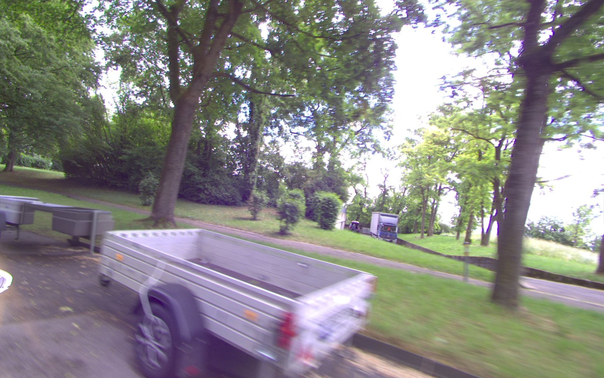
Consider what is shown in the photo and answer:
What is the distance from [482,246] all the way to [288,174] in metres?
17.3

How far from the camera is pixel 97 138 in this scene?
18.8m

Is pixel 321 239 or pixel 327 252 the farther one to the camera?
pixel 321 239

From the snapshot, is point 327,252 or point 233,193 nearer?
point 327,252

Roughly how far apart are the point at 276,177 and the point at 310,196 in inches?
130

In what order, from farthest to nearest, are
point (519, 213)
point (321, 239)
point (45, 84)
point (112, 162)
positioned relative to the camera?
1. point (112, 162)
2. point (45, 84)
3. point (321, 239)
4. point (519, 213)

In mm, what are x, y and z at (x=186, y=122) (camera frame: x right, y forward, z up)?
(-3222, 8560, 1989)

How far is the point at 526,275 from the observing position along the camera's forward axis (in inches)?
185

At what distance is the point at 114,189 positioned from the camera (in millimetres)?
22886

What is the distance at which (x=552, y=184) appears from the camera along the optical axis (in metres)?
24.5

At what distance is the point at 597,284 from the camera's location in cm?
1196

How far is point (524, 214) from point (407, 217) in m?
53.7

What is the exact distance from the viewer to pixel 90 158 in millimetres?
22166

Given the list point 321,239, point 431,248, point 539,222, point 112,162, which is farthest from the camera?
point 539,222

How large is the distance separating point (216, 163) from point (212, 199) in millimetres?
2846

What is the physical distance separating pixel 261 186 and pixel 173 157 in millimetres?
13490

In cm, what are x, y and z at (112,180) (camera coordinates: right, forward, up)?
(-1400, 2277, 117)

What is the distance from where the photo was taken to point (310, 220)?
1994 centimetres

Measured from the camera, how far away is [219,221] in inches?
575

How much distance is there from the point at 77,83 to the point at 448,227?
58.9 m

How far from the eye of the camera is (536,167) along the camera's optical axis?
15.8ft

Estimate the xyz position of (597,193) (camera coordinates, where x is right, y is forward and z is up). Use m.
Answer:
(13.11, 13.83, 0.16)

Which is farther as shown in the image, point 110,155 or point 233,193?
point 110,155
